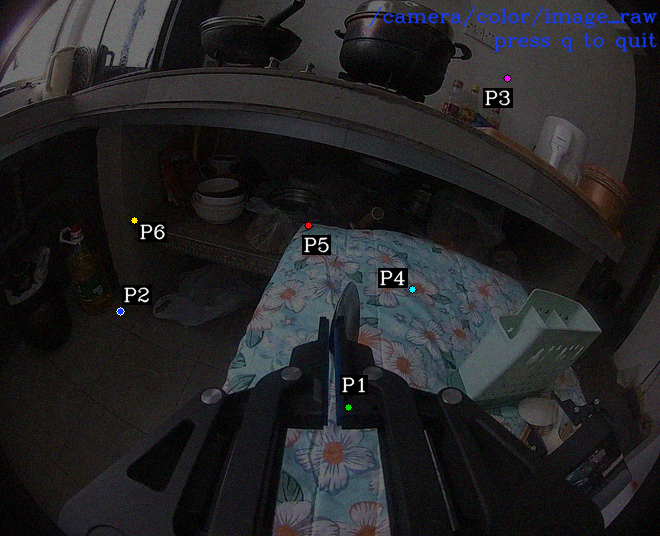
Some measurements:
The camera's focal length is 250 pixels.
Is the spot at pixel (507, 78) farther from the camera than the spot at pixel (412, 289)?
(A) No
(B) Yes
B
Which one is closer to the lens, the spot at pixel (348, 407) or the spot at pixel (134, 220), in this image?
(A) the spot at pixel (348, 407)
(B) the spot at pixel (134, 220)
A
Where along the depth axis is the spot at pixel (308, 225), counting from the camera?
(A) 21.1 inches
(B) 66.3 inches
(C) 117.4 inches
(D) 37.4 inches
A
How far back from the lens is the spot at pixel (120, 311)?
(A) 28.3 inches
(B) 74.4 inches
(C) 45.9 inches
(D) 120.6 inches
A
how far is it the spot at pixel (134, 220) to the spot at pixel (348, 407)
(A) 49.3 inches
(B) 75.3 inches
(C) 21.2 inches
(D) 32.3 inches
D
